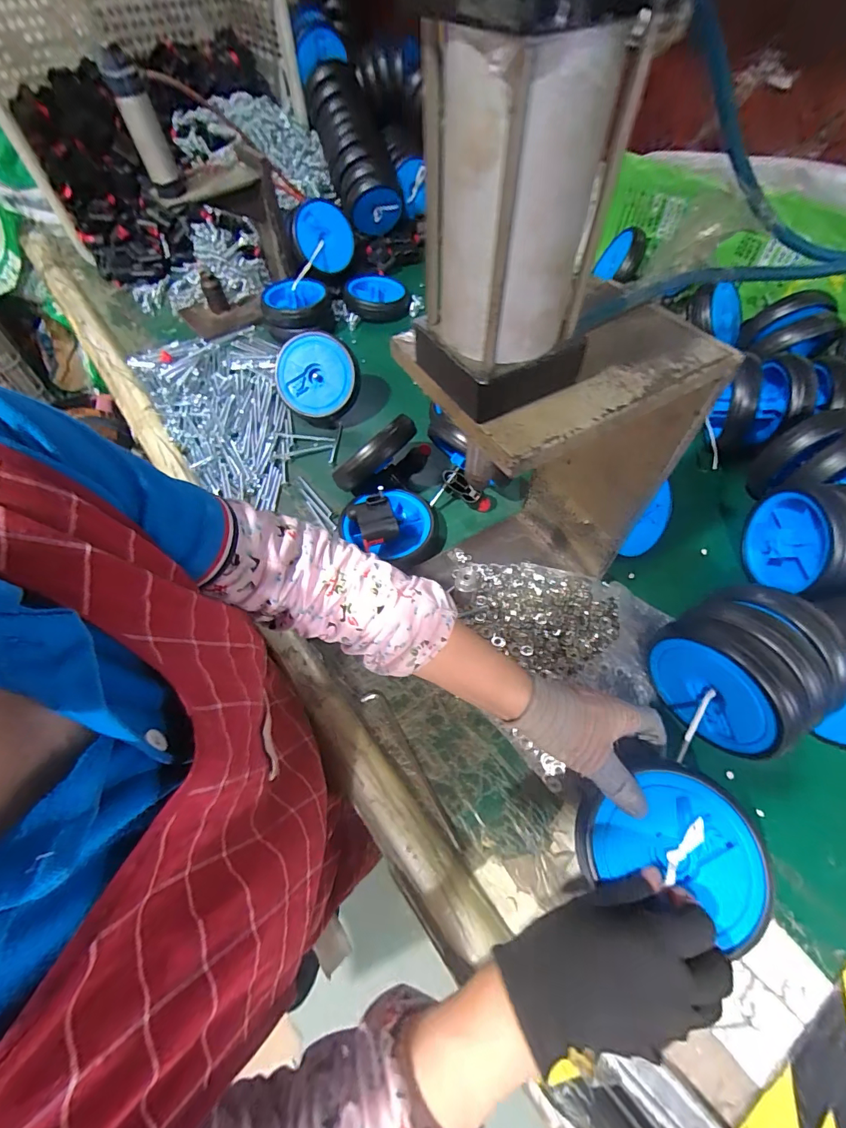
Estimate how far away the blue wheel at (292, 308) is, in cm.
84.2
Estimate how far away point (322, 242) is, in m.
0.862
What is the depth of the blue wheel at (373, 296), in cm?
90.1
